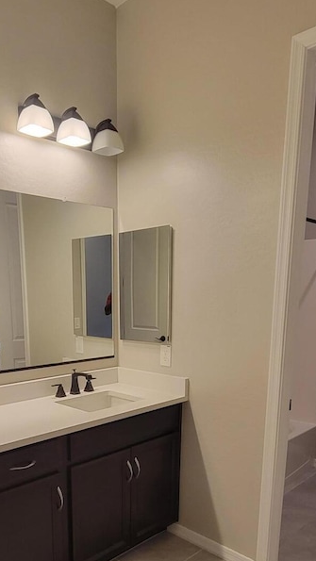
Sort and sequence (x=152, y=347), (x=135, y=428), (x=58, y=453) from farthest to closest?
1. (x=152, y=347)
2. (x=135, y=428)
3. (x=58, y=453)

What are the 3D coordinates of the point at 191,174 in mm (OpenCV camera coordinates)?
(156, -494, 2506)

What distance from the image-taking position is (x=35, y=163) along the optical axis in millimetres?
2468

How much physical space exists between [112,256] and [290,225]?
109cm

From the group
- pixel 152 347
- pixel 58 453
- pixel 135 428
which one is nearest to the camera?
pixel 58 453

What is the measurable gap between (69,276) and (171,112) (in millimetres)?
989

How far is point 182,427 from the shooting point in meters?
2.48

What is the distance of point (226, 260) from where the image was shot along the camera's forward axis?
234cm

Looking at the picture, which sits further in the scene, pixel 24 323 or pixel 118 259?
pixel 118 259

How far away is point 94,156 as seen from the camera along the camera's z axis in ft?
9.09

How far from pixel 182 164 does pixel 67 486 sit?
5.54 feet

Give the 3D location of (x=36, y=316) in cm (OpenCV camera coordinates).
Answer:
(-65, 20, 243)

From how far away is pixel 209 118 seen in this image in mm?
2444

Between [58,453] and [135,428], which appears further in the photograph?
[135,428]

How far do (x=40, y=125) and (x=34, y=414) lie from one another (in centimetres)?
134

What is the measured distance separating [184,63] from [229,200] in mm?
734

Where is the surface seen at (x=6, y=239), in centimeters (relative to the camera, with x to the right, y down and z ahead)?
(-75, -19, 231)

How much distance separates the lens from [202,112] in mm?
2479

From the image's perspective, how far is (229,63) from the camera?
2.39m

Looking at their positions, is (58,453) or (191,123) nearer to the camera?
(58,453)

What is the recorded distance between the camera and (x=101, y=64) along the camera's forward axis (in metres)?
2.82

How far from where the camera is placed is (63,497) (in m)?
1.85

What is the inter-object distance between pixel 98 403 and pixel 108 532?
0.71 metres
